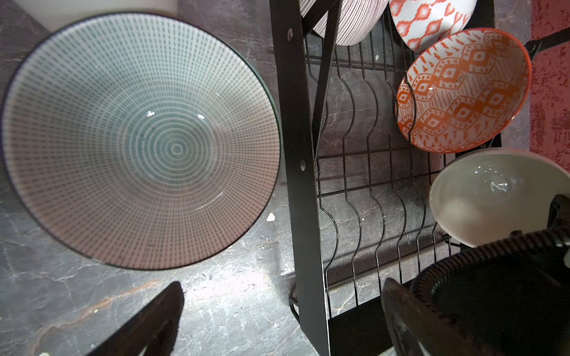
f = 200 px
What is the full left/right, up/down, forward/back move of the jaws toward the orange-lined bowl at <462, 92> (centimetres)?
21.8 centimetres right, 6.5 centimetres up and 19.1 centimetres forward.
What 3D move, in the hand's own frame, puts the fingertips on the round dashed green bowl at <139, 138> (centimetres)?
9.1 centimetres left, 5.0 centimetres up and 6.5 centimetres forward.
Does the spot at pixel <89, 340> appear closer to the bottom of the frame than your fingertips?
Yes.
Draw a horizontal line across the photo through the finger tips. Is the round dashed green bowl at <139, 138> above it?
Yes.
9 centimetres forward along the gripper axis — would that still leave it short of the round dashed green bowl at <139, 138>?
No.
